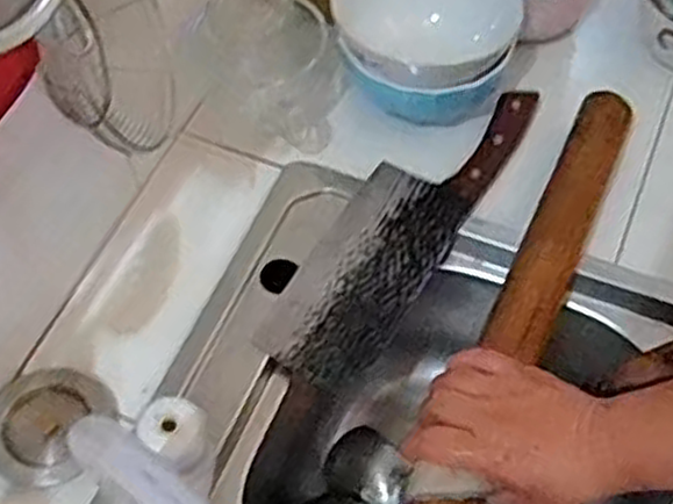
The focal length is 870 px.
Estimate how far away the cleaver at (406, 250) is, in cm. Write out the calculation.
Edges: (511, 92), (311, 386)
True size ≈ 27.4 cm
Apparent size = √((511 - 311)² + (386 - 92)²) = 356 px
Depth = focal length · true size / apparent size = 870 · 27.4 / 356 = 67.0 cm
